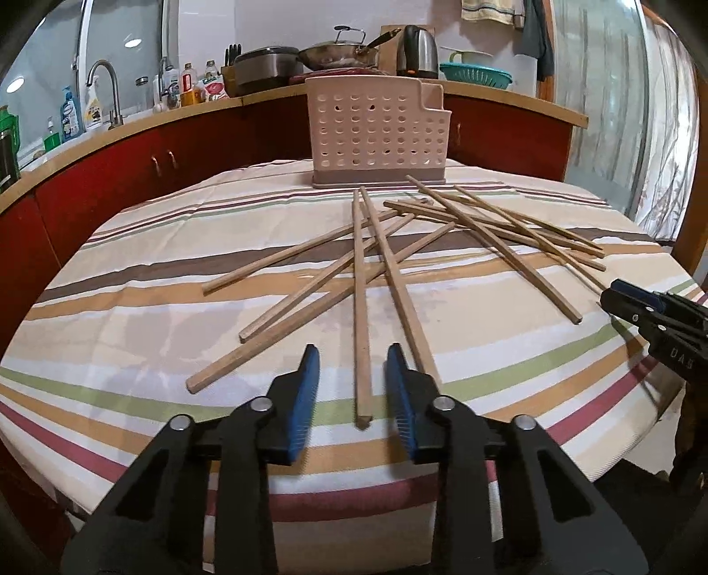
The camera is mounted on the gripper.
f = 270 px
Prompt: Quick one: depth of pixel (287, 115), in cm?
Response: 77.3 cm.

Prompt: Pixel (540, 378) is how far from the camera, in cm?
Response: 11.4 cm, roughly.

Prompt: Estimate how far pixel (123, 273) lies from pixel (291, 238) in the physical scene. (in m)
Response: My estimate is 0.180 m.

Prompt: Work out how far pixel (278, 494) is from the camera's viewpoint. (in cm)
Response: 7.9 cm, roughly.

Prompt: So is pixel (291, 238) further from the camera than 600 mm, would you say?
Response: no

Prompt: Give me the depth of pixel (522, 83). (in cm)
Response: Roughly 67.1 cm.

